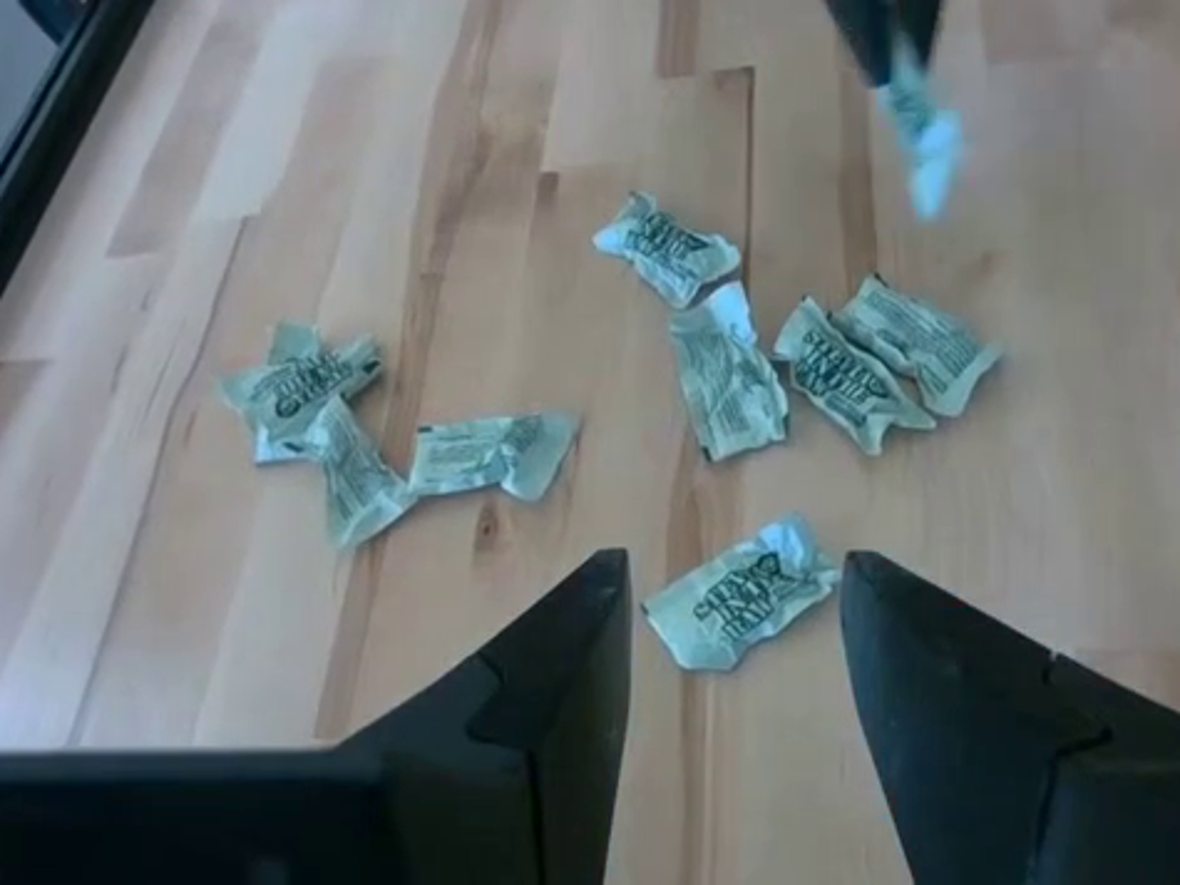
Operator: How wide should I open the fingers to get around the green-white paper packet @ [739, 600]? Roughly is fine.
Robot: The width of the green-white paper packet @ [739, 600] is 28 mm.
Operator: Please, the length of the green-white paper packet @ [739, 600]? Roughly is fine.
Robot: The longest side of the green-white paper packet @ [739, 600] is approximately 50 mm.
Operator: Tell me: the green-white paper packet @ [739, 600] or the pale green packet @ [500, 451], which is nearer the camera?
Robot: Of the green-white paper packet @ [739, 600] and the pale green packet @ [500, 451], the shallower in depth is the green-white paper packet.
